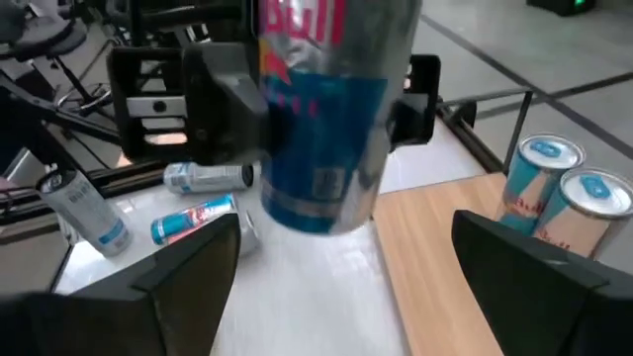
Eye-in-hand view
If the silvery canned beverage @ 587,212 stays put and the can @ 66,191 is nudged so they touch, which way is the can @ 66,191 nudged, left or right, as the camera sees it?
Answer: right
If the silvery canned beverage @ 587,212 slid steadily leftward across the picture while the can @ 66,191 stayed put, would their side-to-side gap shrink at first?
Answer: yes
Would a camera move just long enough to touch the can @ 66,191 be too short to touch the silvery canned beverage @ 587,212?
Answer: no
